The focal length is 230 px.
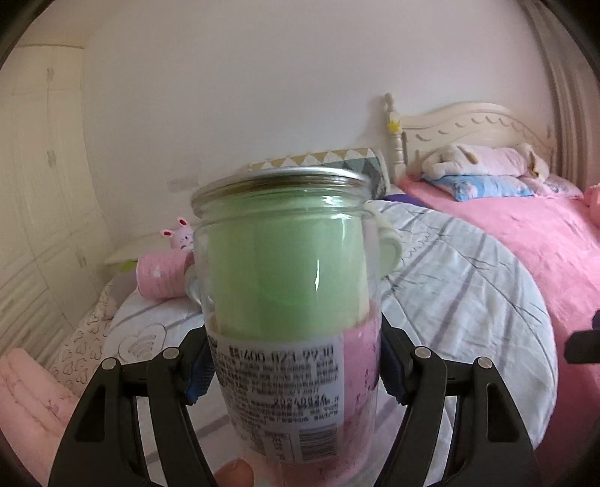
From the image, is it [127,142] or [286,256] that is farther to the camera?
[127,142]

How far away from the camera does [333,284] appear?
0.215 feet

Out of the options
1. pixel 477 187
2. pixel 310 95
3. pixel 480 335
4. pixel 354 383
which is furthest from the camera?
pixel 310 95

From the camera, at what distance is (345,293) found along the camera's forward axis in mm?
67

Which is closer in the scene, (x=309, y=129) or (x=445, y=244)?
(x=445, y=244)

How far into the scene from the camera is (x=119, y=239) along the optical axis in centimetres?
155.3

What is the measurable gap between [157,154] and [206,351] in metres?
1.604

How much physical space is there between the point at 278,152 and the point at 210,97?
54.3cm

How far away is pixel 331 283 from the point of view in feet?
0.215

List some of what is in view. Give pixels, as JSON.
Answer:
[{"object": "glass cup", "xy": [289, 285]}]

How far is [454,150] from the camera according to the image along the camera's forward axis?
3.001 feet

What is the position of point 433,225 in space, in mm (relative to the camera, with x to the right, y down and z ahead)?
(219, -33, 317)

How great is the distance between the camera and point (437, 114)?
0.982 metres

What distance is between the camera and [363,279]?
73 mm

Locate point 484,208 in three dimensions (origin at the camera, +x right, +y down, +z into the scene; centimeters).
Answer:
(76.2, -15.5, 69.0)

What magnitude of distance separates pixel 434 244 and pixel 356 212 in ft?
0.830

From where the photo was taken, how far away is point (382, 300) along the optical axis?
0.199 m

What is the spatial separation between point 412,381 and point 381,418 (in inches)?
2.73
